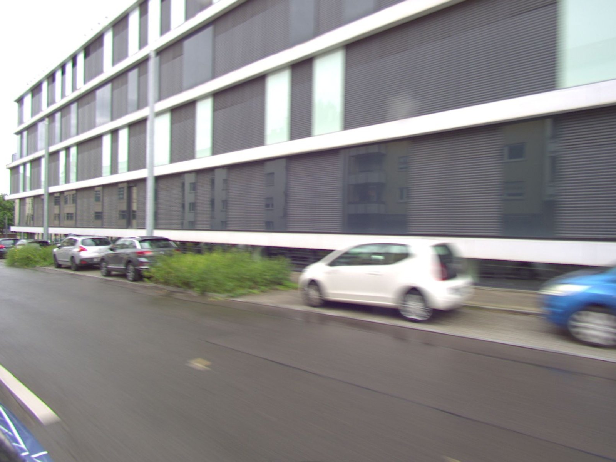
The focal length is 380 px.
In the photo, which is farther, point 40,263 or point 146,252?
point 40,263

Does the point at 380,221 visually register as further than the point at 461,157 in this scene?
Yes

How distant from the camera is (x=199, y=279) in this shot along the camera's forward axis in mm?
10735

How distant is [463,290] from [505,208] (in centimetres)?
438

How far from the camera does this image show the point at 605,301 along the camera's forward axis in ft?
16.9

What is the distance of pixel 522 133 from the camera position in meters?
9.98

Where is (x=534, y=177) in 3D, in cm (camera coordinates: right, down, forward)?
(581, -133, 974)

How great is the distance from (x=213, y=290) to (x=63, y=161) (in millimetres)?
31211

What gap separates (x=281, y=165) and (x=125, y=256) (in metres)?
6.77

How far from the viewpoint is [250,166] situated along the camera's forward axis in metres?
17.2

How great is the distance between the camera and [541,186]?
965 centimetres

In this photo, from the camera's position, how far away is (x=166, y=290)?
11675 mm

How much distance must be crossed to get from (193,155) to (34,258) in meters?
10.2

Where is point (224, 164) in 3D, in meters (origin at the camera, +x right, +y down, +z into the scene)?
(-3.90, -3.02, 17.98)

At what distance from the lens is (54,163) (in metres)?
35.7

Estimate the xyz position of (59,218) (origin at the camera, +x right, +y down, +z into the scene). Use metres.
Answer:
(-22.00, -1.12, 34.33)

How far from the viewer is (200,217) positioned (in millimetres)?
19754

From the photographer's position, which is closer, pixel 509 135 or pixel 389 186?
pixel 509 135

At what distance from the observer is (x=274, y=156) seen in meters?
15.8

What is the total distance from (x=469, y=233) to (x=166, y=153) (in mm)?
17565

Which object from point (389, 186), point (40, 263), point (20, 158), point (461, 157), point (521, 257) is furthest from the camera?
point (20, 158)

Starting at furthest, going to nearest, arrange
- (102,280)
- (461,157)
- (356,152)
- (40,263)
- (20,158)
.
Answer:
(20,158) → (40,263) → (102,280) → (356,152) → (461,157)

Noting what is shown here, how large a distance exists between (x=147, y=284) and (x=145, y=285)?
0.09 m
